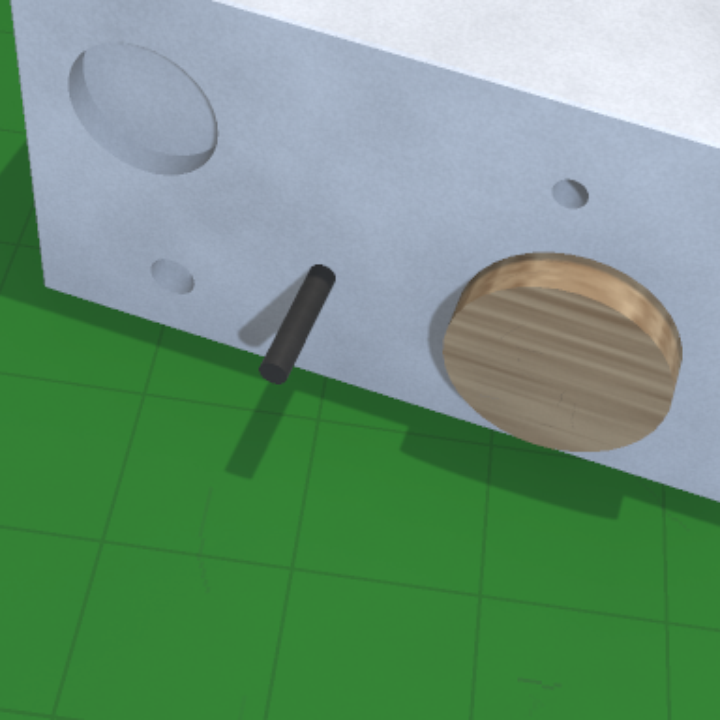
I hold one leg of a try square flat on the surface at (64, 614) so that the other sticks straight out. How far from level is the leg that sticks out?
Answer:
90°
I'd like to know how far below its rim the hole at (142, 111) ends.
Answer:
0.6cm
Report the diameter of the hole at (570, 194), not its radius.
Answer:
0.6cm
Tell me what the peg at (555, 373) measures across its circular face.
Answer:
4.2cm
